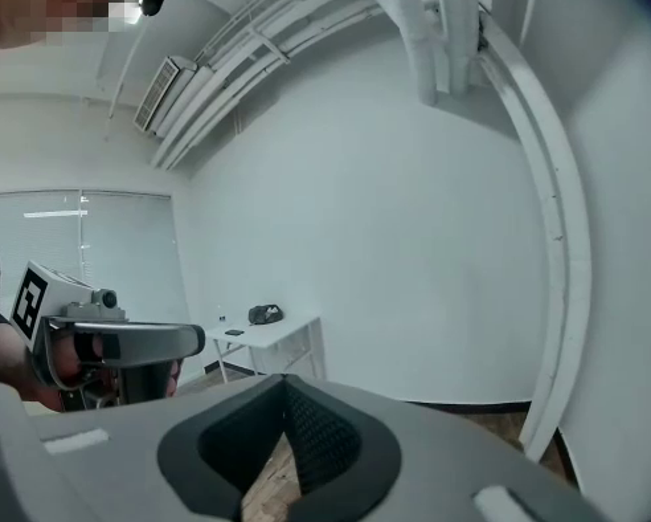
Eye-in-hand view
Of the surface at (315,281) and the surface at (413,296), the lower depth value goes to the surface at (413,296).
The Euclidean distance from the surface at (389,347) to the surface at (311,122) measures 187cm.
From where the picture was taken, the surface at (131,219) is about 171cm away.
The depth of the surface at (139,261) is 177cm.
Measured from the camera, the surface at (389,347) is 135cm away.
